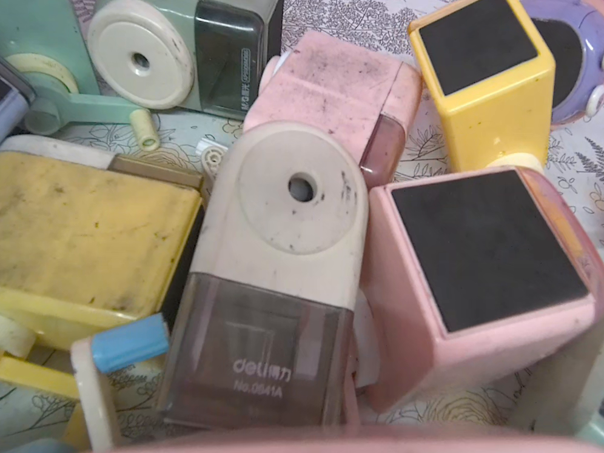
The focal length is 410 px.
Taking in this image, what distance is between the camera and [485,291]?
110 mm

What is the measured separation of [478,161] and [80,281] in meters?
0.17

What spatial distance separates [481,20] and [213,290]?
15.7 cm

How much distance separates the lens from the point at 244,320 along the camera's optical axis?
4.56 inches

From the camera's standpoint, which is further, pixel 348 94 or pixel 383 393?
pixel 348 94

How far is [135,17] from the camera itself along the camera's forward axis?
191mm

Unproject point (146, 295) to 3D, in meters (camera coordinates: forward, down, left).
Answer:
(0.133, 0.020, 0.049)

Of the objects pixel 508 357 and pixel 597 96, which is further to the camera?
pixel 597 96

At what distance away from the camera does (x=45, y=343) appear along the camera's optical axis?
0.15 metres

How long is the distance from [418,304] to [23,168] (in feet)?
0.46

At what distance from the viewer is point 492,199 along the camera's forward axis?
0.12m

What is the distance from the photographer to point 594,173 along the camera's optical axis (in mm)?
249

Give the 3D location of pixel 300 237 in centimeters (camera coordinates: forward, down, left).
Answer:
(12.5, 0.3, 0.0)

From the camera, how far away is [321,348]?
0.12 metres

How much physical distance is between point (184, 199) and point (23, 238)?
0.165 ft

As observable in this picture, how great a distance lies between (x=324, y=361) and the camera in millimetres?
115

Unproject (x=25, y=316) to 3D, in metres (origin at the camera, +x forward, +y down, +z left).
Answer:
(0.133, 0.026, 0.085)

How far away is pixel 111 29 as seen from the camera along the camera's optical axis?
0.638 feet

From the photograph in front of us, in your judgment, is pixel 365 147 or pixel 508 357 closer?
pixel 508 357

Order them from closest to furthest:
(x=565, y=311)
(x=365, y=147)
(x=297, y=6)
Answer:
1. (x=565, y=311)
2. (x=365, y=147)
3. (x=297, y=6)

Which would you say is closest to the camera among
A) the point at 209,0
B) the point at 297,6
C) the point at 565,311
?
the point at 565,311

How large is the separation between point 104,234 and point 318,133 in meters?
0.08

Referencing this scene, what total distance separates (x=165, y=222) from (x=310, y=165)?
5.5 centimetres
